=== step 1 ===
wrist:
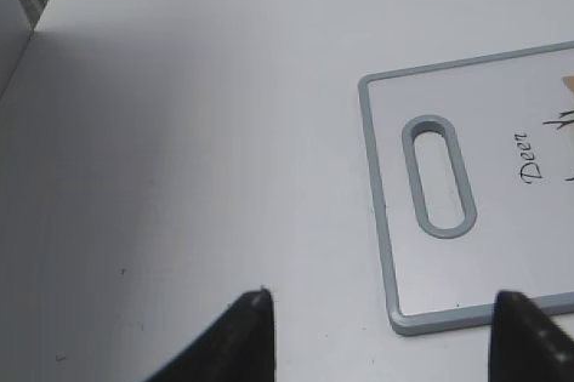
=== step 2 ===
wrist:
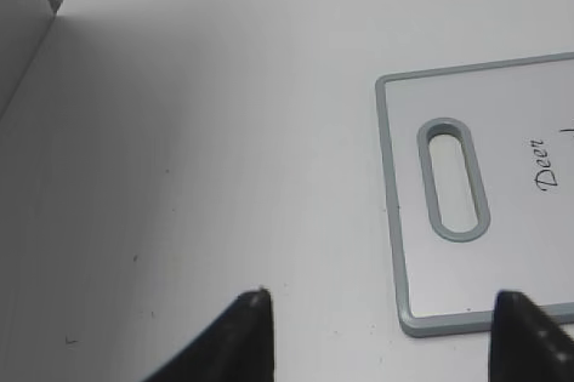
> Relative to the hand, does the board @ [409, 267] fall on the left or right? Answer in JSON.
{"result": "right"}
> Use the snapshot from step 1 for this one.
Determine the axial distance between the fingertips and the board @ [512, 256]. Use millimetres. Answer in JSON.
{"result_mm": 229}
